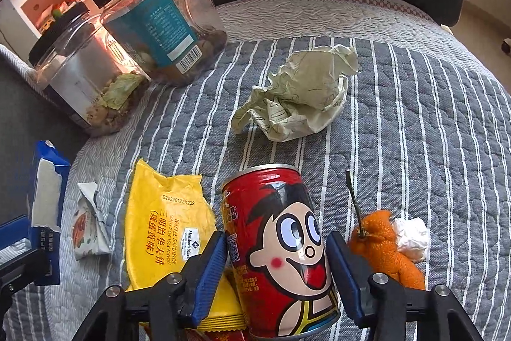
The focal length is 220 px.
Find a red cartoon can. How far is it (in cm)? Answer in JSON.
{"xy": [285, 287], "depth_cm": 8.8}
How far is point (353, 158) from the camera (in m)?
0.160
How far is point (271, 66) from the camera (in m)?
0.198
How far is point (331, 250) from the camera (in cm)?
10.3
